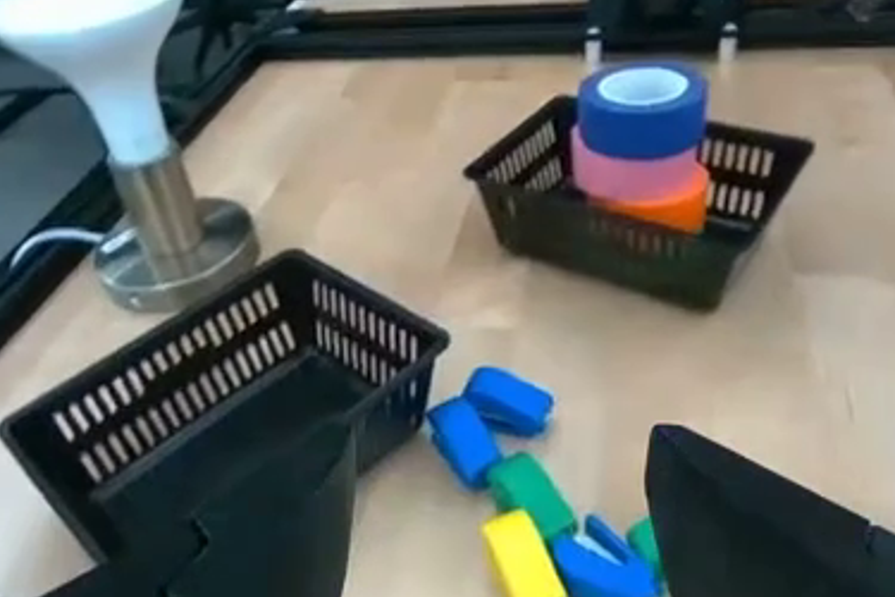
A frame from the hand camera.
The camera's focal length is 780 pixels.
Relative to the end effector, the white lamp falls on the left.
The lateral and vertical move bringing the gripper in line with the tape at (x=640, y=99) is 9.0cm right and 3.1cm up.
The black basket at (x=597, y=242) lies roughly 30.7cm from the fingertips.
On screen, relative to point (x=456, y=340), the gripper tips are lower.
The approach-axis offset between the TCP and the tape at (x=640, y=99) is 28.4cm.
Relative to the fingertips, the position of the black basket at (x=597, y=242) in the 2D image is higher.
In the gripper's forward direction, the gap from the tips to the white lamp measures 29.4cm.
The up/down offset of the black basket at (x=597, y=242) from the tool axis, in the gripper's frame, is 4.1cm down.
